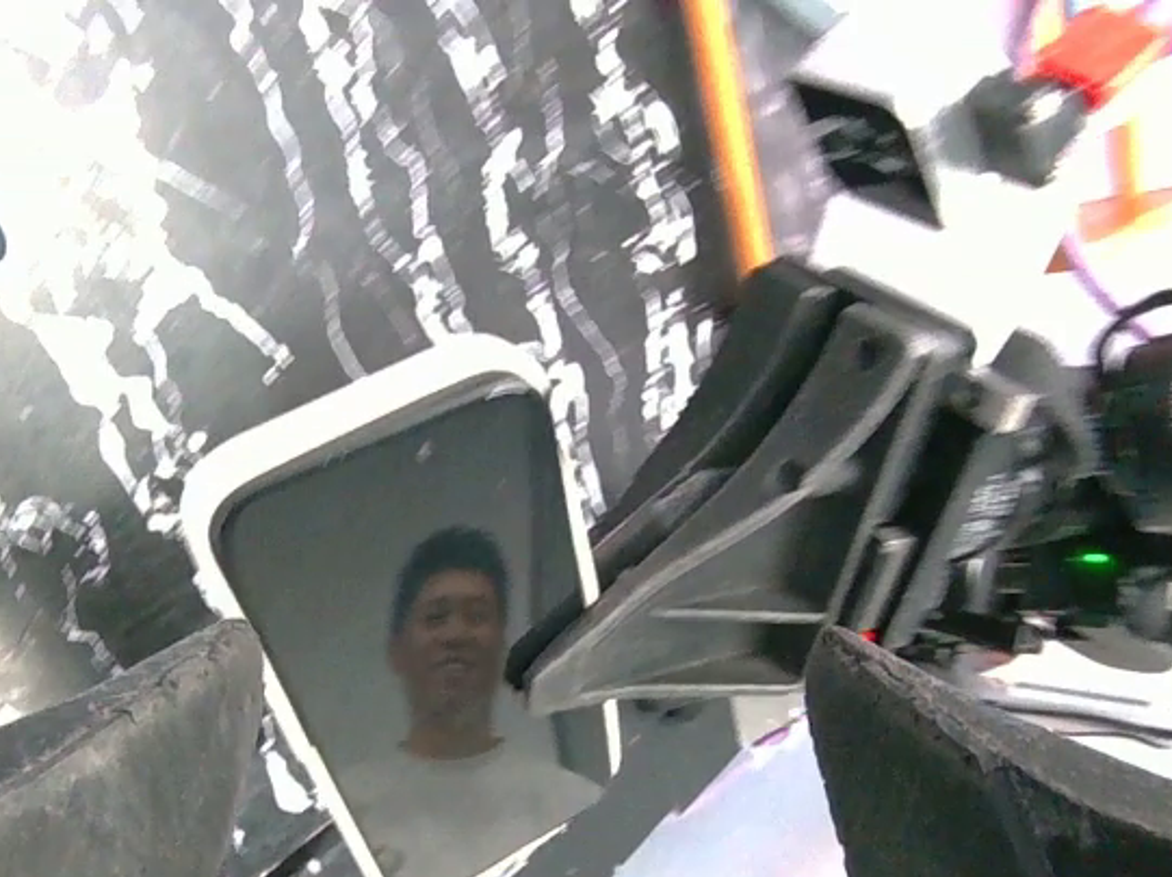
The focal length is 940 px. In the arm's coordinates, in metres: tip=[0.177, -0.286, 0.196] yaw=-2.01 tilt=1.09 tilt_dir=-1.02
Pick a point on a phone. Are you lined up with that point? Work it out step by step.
Phone: pixel (382, 514)
Going straight down, the gripper lands at: (342, 610)
Gap right in the picture: about 0.002 m
Gap up in the picture: about 0.019 m
Picture right, in the arm's axes = (cos(yaw), sin(yaw)) = (cos(-2.01), sin(-2.01)) = (-0.425, -0.905)
Picture up, in the arm's axes = (-sin(yaw), cos(yaw)) = (0.905, -0.425)
Move = gap right * picture right + gap up * picture up = 0.002 * (-0.425, -0.905) + 0.019 * (0.905, -0.425) = (0.016, -0.010) m
Target = tip + move = (0.177, -0.286) + (0.016, -0.010) = (0.193, -0.296) m
Length of the move = sqrt(0.016^2 + (-0.010)^2) = 0.019 m
Lined up (within 0.02 m)? 0.019 < 0.02, so yes
